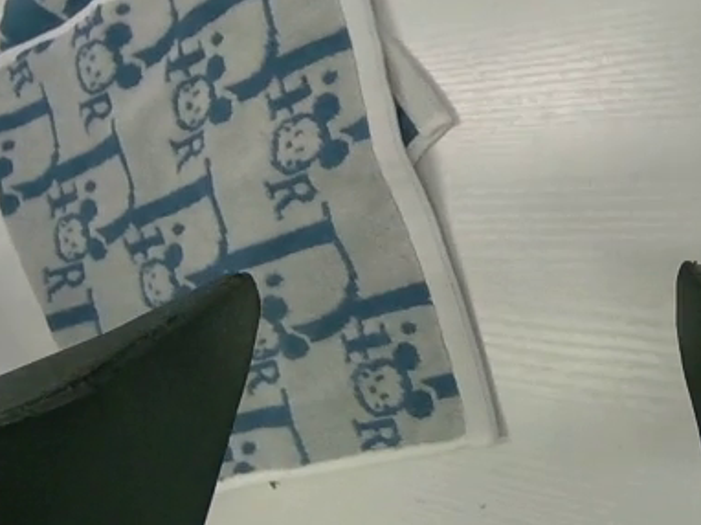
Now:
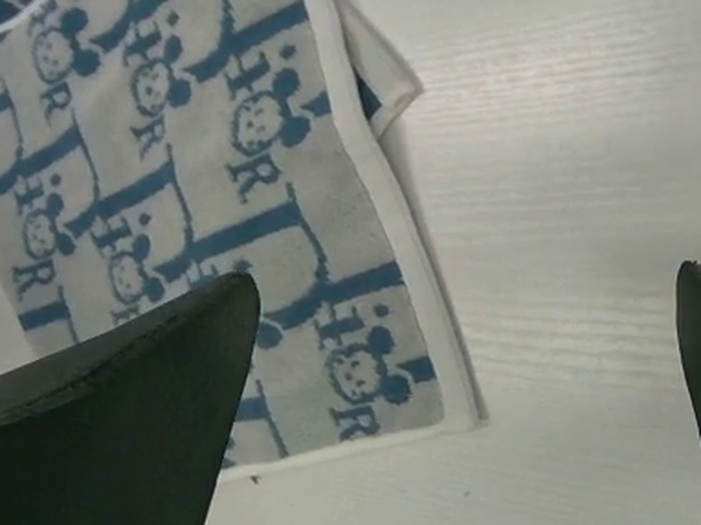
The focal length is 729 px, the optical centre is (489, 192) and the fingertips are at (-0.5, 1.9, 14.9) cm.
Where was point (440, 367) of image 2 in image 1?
[463, 385]
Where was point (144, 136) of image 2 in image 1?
[182, 149]
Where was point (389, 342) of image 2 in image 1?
[415, 358]
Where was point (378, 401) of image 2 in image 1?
[401, 414]
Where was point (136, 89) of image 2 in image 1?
[177, 103]
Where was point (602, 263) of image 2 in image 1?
[625, 291]
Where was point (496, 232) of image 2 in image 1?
[524, 257]
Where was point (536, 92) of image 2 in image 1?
[569, 129]
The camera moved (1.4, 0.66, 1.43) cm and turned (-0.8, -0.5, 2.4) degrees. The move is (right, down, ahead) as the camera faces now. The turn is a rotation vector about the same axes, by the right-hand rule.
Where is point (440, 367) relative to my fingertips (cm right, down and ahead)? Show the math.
Match in image 1: (463, 385)
Lens distortion: small
With the camera's turn undone = (463, 385) rotated by (0.8, 0.5, -2.4) degrees = (477, 375)
Shift in x = 477 - 440 = 37 px
Pixels from centre = 477 - 489 = -12 px
Depth = (focal length * move right - pixels from centre * move ahead) / shift = (729 * 1.4 - (-12) * 1.43) / 37 = (1020.6 - (-17.16)) / 37 = 1037.76 / 37 = 28.0 cm
Right of the camera = (x - centre x) * depth / focal length = (440 - 489) * 28.0 / 729 = -1.9 cm
Down from the camera = (y - centre y) * depth / focal length = (367 - 192) * 28.0 / 729 = 6.7 cm
From the fingertips = (right, down, depth) - fingertips = (-1.9, 6.7, 28.0) - (-0.5, 1.9, 14.9) = (-1.4, 4.8, 13.1) cm
Would the fingertips close on that exact spot? no
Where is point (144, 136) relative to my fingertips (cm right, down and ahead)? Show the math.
Match in image 1: (182, 149)
Lens distortion: small
With the camera's turn undone = (182, 149) rotated by (0.8, 0.5, -2.4) degrees = (187, 152)
Shift in x = 187 - 144 = 43 px
Pixels from centre = 187 - 489 = -302 px
Depth = (focal length * move right - pixels from centre * move ahead) / shift = (729 * 1.4 - (-302) * 1.43) / 43 = (1020.6 - (-431.86)) / 43 = 1452.46 / 43 = 33.8 cm
Right of the camera ≈ -16.1 cm
Down from the camera ≈ -2.6 cm
From the fingertips = (right, down, depth) - fingertips = (-16.1, -2.6, 33.8) - (-0.5, 1.9, 14.9) = (-15.6, -4.5, 18.9) cm
Would the fingertips close on that exact spot? no
